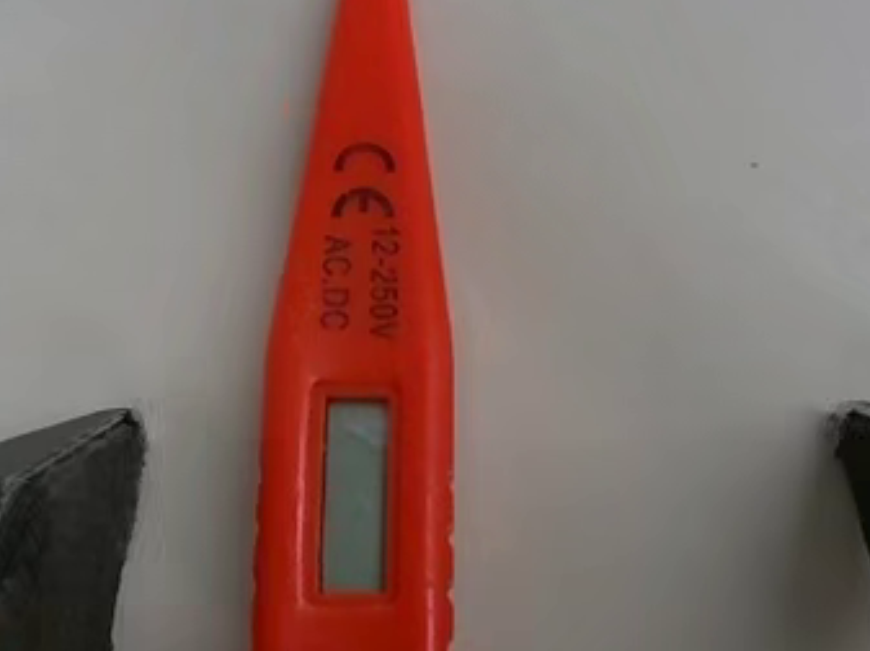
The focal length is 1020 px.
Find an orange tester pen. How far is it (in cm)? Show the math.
Pixel: (357, 530)
Endpoints: (264, 410), (450, 410)
Span in pixels = 450 - 264 = 186 px
Physical span ≈ 1.6 cm
Distance = focal length * physical span / span in pixels = 1020 * 1.6 / 186 = 8.8 cm
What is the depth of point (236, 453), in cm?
9.4
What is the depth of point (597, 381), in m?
0.098
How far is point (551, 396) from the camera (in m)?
0.097
